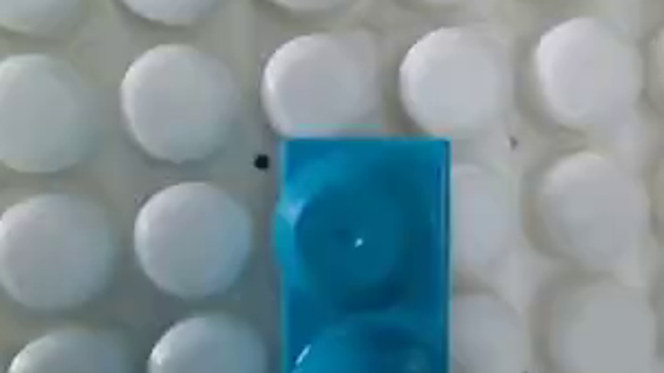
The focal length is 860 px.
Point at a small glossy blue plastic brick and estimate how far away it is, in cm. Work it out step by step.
Position in the image: (360, 212)
Opposite edges: (283, 322), (446, 322)
Size in the image = 446 - 283 = 163 px
True size: about 2.6 cm
Depth = focal length * true size / size in the image = 860 * 2.6 / 163 = 13.7 cm
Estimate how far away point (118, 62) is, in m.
0.20
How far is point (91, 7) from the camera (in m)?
0.19
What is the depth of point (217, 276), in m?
0.20
